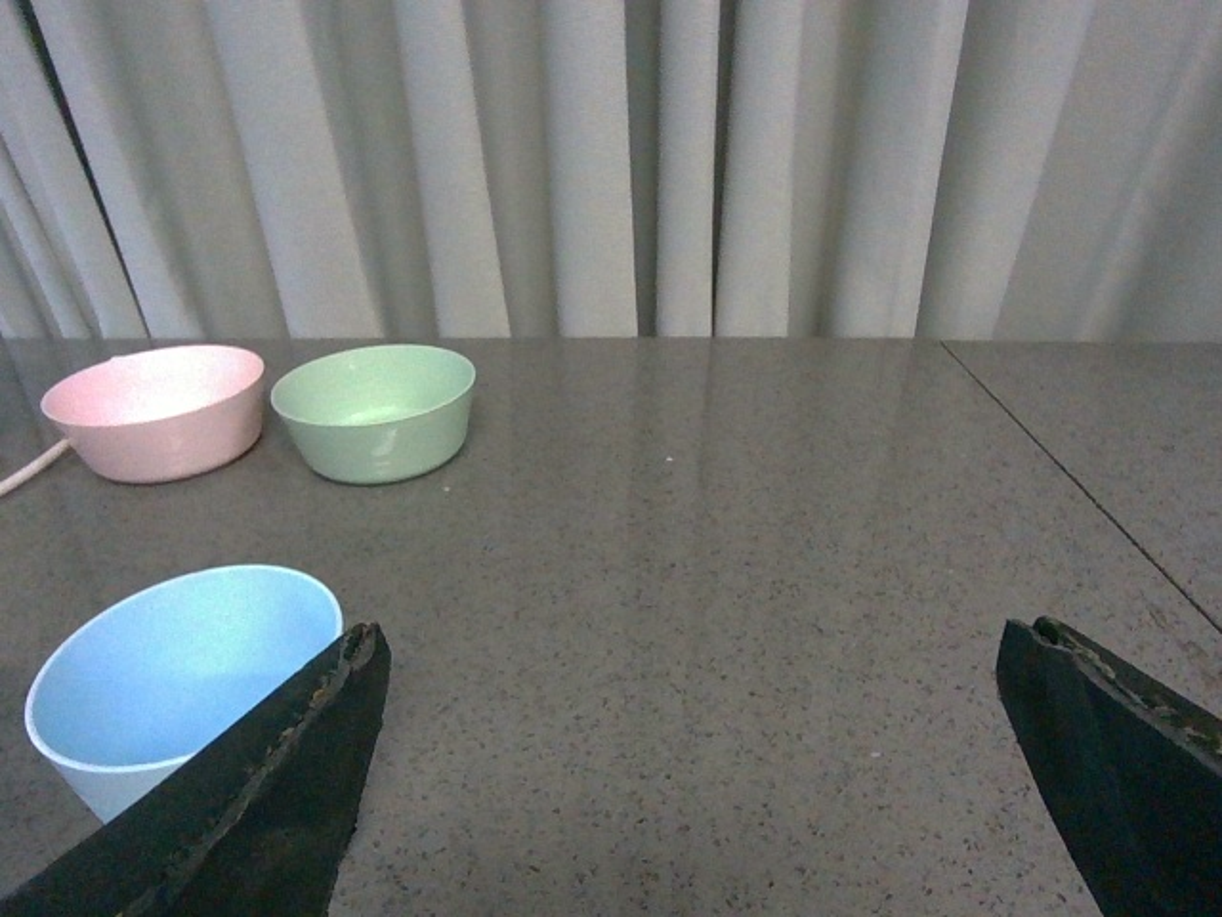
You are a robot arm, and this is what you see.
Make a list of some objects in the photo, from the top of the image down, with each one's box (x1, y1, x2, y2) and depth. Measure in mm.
1. green bowl: [271, 344, 475, 483], 512 mm
2. pink bowl: [42, 346, 263, 483], 499 mm
3. light blue bowl: [25, 565, 342, 821], 230 mm

